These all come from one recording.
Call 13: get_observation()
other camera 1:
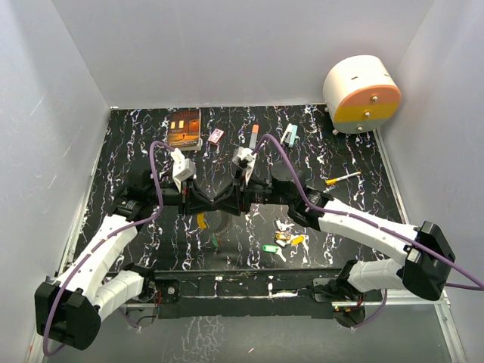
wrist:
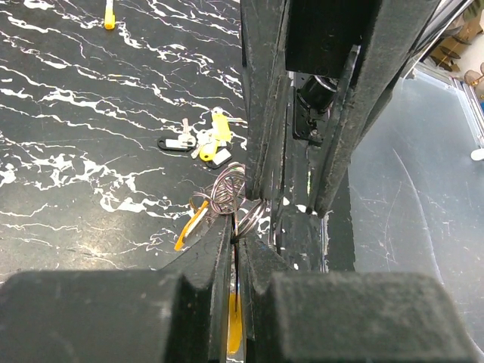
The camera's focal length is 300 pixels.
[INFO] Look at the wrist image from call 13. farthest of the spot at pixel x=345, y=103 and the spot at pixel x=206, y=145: The spot at pixel x=206, y=145.
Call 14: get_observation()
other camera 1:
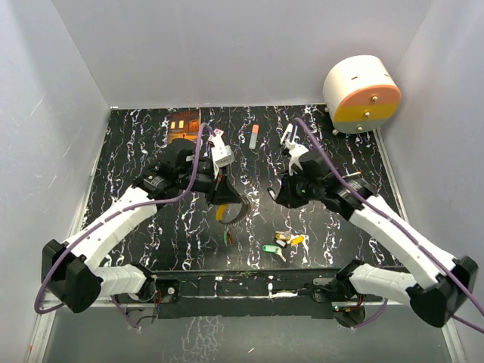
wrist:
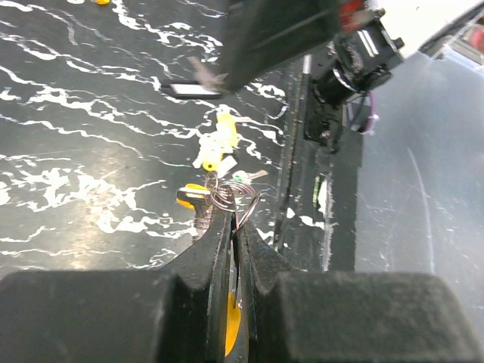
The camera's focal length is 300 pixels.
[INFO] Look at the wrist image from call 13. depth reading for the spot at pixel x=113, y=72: 43.8cm.
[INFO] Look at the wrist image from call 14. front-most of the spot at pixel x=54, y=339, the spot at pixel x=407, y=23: The spot at pixel x=54, y=339.
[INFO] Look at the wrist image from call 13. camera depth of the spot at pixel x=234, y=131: 46.4cm.
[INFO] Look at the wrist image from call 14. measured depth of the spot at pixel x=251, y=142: 43.1cm.
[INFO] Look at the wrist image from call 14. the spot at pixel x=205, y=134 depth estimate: 40.8cm.
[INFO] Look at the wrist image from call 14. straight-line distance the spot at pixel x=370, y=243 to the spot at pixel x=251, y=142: 24.1cm.
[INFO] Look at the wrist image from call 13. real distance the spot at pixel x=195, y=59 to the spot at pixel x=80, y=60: 18.1cm.
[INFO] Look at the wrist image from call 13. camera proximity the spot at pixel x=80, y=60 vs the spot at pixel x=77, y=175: The spot at pixel x=77, y=175.
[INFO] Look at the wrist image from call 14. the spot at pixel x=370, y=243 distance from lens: 45.6cm.
